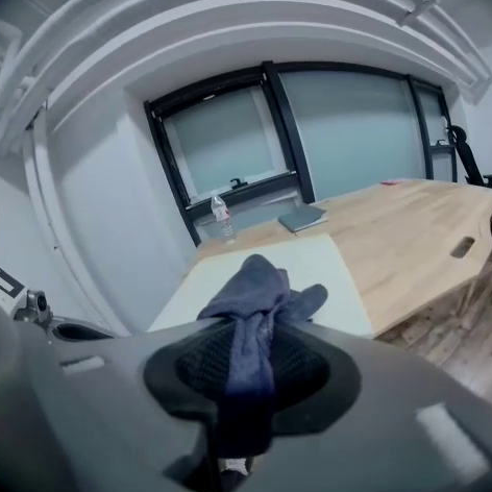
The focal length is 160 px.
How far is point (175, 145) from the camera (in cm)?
100.3
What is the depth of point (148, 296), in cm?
98.6
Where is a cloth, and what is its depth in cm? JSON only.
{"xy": [257, 297], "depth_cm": 10.8}
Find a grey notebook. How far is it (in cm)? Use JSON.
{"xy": [303, 217], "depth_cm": 61.8}
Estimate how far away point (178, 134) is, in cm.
97.9
